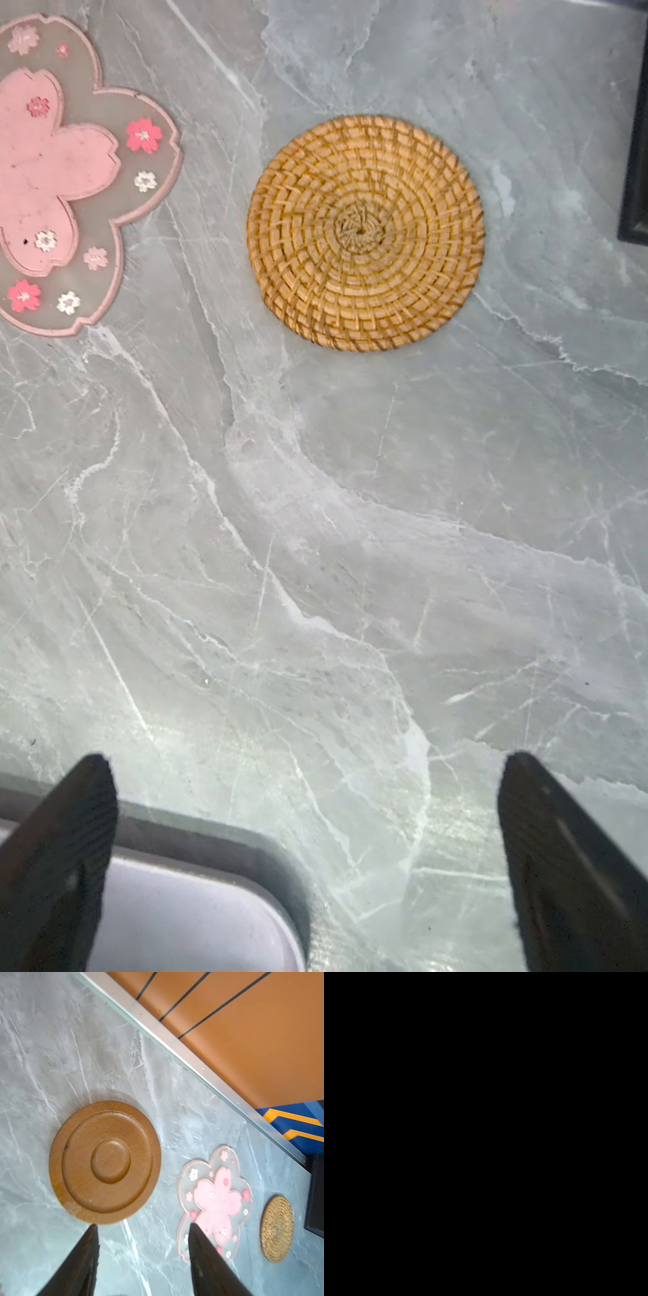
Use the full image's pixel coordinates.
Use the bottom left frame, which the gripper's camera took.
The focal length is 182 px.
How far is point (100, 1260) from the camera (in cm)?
17.7
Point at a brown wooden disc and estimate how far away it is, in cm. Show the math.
Position in the image: (105, 1161)
Opposite edges: (49, 1162), (160, 1162)
Size in the image = 160 − 49 = 111 px
True size ≈ 10.8 cm
Depth = focal length × true size / size in the image = 182 × 10.8 / 111 = 17.7 cm
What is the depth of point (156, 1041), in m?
0.232
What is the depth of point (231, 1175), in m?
0.270
